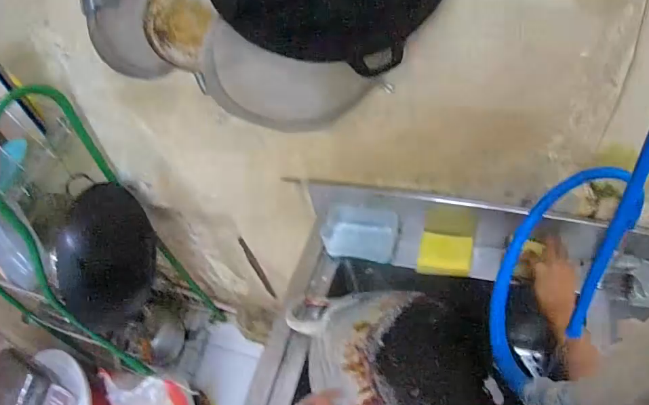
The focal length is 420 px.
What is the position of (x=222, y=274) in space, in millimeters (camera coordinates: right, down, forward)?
(-364, 244, 1436)

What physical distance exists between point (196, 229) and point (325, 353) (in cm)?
73.6

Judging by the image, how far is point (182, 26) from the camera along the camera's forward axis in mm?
503

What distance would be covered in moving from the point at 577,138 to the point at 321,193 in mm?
505

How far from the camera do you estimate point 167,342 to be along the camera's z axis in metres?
1.37

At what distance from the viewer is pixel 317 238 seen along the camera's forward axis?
2.735ft

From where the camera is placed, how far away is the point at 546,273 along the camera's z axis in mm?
596

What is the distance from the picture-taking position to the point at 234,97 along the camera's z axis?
1.920 feet

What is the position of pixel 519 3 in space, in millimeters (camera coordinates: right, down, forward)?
(228, -257, 437)

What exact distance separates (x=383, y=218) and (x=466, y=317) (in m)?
0.28

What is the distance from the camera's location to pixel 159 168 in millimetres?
974

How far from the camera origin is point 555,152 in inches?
23.16

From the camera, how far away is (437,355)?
55.8 cm

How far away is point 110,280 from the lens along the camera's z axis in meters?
1.06

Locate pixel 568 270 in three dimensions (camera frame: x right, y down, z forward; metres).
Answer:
(0.396, 0.108, 0.592)
